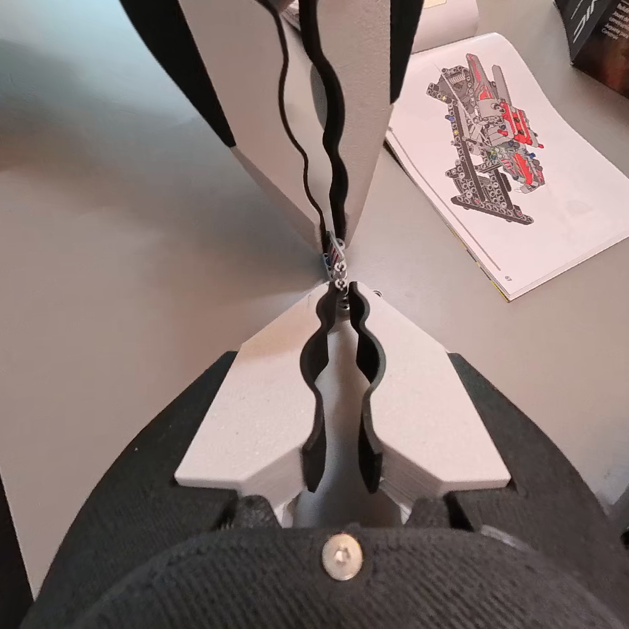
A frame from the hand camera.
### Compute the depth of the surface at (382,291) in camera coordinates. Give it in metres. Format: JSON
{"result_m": 0.177}

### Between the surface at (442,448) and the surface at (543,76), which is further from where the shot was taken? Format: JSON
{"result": "surface at (543,76)"}

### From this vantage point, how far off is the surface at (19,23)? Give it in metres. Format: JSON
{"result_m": 0.263}

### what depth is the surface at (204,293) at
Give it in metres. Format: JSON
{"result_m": 0.177}

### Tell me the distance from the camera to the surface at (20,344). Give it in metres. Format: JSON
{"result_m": 0.168}

